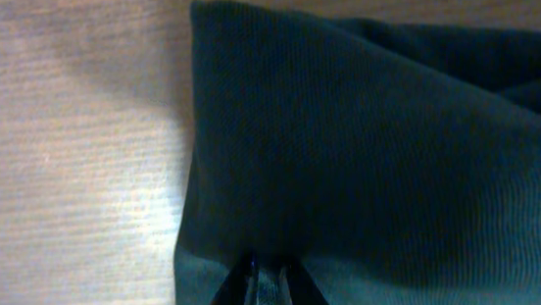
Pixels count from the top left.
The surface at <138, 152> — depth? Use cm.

Somewhere near 13.1 centimeters.

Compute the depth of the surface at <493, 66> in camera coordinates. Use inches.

Its depth is about 4.5 inches.

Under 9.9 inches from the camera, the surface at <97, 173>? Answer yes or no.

yes

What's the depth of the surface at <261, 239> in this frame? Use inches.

3.5 inches, roughly.

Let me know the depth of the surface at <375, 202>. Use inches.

About 3.4 inches from the camera.

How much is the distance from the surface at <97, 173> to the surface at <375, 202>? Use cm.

It comes to 11.2 centimeters.

